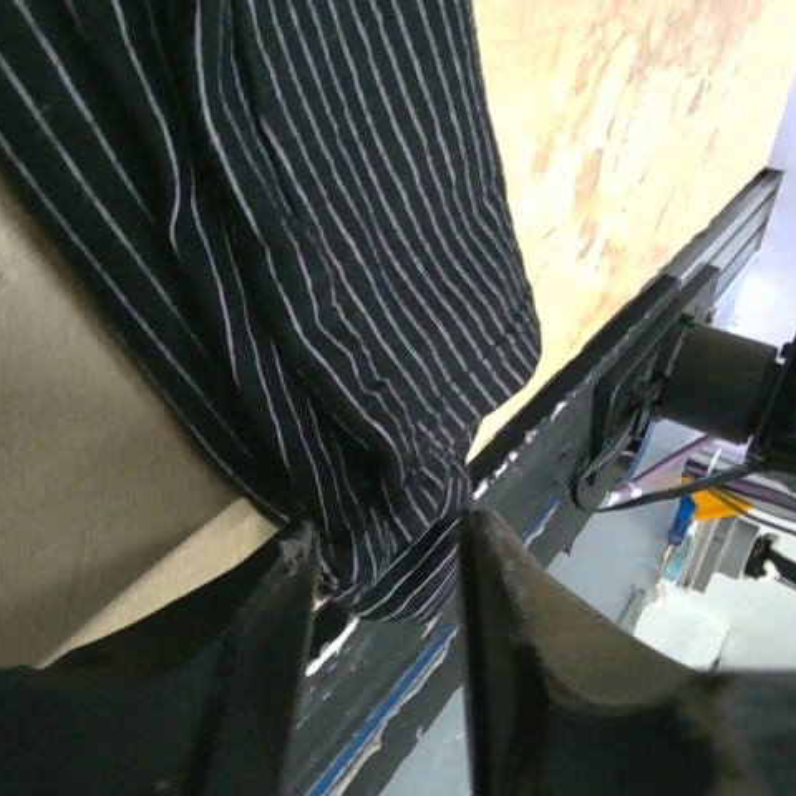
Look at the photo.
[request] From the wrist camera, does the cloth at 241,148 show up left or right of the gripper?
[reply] left
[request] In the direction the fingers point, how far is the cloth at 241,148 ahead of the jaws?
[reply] about 0.8 in
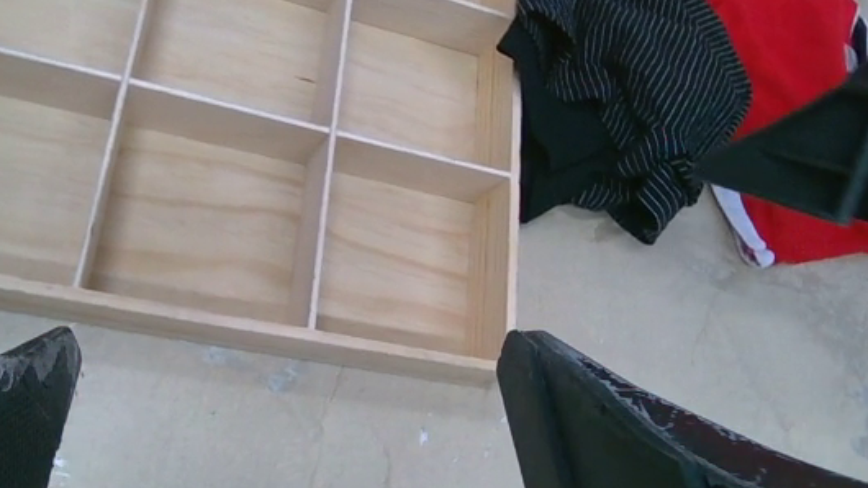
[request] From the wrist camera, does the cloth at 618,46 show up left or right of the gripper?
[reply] right
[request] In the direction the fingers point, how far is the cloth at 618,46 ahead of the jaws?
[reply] about 12.1 in
